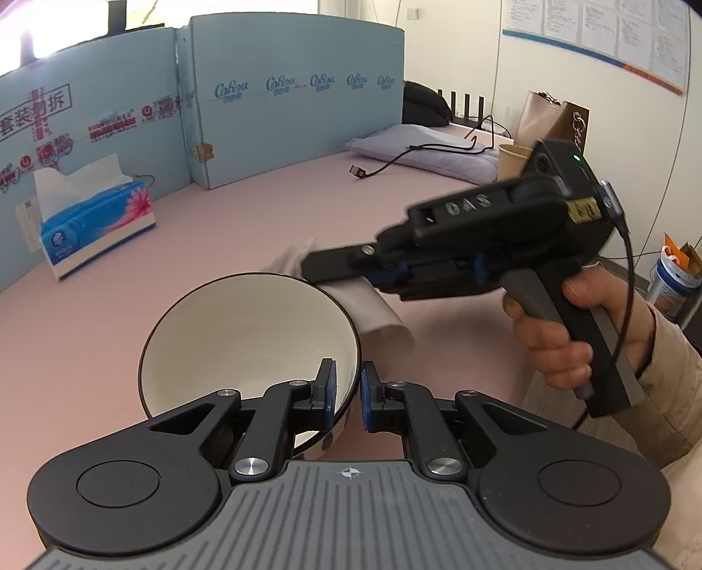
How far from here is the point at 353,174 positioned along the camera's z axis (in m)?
0.452

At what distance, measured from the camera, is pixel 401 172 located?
490mm

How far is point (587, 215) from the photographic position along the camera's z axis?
142 millimetres

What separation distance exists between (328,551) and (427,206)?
0.138m

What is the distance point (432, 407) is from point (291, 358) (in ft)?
0.326

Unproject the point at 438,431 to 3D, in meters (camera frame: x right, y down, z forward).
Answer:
(0.021, 0.032, 0.069)

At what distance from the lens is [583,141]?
39.7cm

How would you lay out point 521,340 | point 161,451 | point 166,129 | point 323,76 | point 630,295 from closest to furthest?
point 161,451 → point 630,295 → point 521,340 → point 166,129 → point 323,76

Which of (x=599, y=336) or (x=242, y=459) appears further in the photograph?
(x=599, y=336)

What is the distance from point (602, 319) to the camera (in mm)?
145

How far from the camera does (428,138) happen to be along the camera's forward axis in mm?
547

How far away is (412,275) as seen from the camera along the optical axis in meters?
0.199

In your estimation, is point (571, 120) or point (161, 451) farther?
point (571, 120)

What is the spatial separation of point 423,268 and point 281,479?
0.545 feet

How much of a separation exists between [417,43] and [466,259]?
2.164 meters

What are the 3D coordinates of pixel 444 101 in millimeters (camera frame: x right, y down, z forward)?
(291, -595, 854)

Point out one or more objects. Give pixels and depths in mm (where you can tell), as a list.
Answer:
- white tissue (373, 315): 167 mm
- blue tissue box (94, 226): 280 mm
- white bowl (246, 338): 172 mm
- bag (549, 116): 448 mm
- black cable (395, 160)
- pillow (417, 162): 498 mm

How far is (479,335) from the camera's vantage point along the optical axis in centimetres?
22.7
